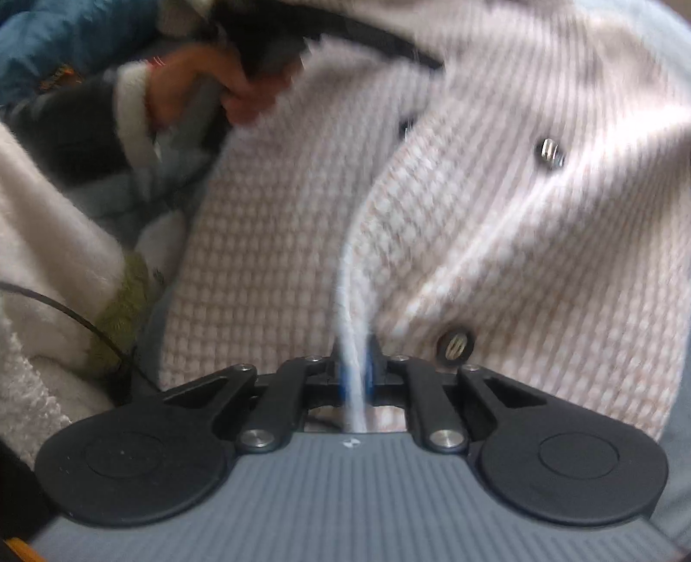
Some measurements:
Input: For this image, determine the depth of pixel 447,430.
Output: about 64 mm
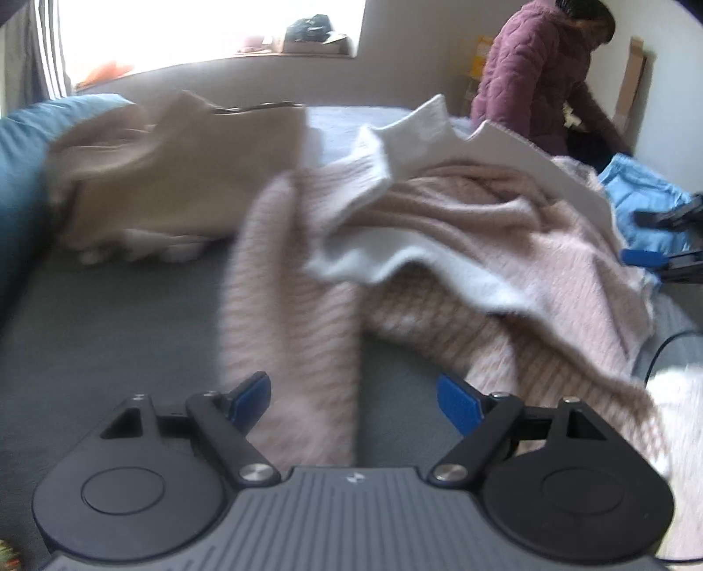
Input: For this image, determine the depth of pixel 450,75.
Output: about 1528 mm
